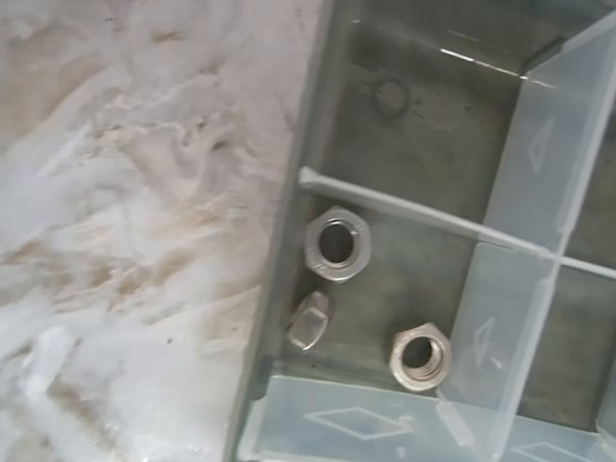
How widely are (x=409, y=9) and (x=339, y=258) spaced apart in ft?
0.298

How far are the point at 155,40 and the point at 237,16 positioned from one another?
30 millimetres

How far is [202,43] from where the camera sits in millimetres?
166

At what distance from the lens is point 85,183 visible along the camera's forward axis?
0.168m

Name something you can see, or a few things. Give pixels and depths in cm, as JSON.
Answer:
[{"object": "organizer box", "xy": [278, 271], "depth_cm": 16.8}]

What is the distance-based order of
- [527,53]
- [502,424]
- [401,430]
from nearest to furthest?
[502,424]
[401,430]
[527,53]

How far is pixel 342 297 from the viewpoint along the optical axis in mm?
168

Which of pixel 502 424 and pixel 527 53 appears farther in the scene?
pixel 527 53

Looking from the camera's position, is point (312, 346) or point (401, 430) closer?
point (401, 430)

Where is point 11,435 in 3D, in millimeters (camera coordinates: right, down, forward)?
(-115, 76, 172)

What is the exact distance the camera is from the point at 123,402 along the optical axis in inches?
6.75

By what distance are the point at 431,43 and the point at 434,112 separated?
0.077 ft

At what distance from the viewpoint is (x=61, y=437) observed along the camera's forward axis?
0.172m

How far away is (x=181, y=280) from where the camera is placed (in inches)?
6.66

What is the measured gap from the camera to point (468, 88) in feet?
0.540

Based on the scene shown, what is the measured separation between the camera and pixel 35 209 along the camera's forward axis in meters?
0.169

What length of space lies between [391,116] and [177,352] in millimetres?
119

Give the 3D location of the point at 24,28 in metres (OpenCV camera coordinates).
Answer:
(-0.097, -0.065, 0.167)
